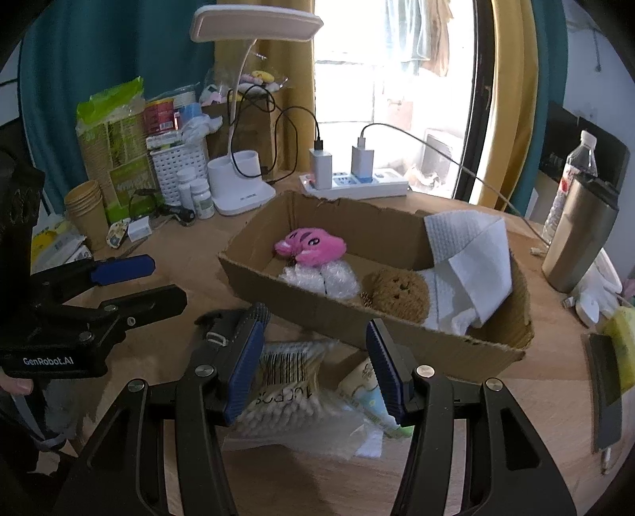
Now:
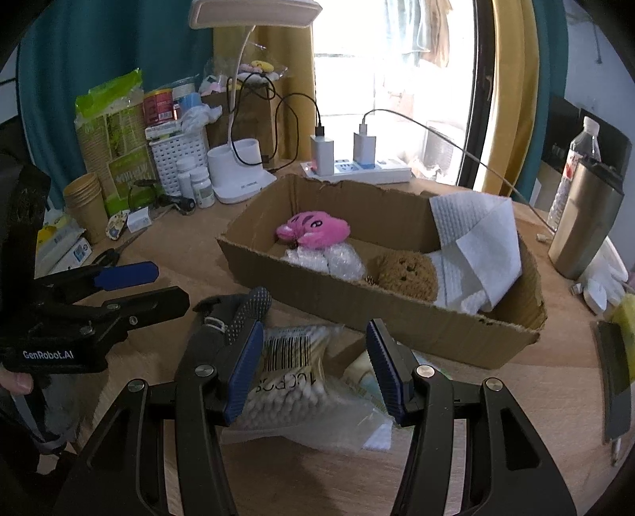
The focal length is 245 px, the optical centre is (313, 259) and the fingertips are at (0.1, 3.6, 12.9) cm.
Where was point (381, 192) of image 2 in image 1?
[377, 210]
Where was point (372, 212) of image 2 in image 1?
[368, 229]
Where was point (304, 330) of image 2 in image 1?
[300, 346]
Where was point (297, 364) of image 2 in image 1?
[294, 379]
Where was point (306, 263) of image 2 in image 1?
[304, 282]
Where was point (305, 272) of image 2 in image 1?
[302, 293]
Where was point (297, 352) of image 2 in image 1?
[294, 367]
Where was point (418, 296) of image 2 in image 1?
[410, 314]
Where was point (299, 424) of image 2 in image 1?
[296, 433]
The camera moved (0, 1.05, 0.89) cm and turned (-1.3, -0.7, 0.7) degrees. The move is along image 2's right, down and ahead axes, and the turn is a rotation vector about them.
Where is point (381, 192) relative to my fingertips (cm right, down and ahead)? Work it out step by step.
Match in image 1: (377, 210)
Lens distortion: too large to triangulate
Depth ≈ 23.3 cm
Right of the camera ≈ 6.8 cm
Down from the camera ≈ -6.8 cm
Offset = (right, down, depth) − fingertips = (6.8, -6.8, 23.3) − (0.1, 3.6, 12.9) = (6.7, -10.4, 10.4) cm
If I closed now, would that point be between the fingertips? no
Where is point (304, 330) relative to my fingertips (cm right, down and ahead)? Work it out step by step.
Match in image 1: (300, 346)
Lens distortion: too large to triangulate
Depth ≈ 15.9 cm
Right of the camera = (x − centre x) × depth / focal length = (304 − 313) × 15.9 / 245 = -0.6 cm
Down from the camera = (y − centre y) × depth / focal length = (330 − 259) × 15.9 / 245 = 4.6 cm
Offset = (right, down, depth) − fingertips = (-0.6, 4.6, 15.9) − (0.1, 3.6, 12.9) = (-0.7, 1.0, 3.0) cm
If I closed now, would that point be between the fingertips? no
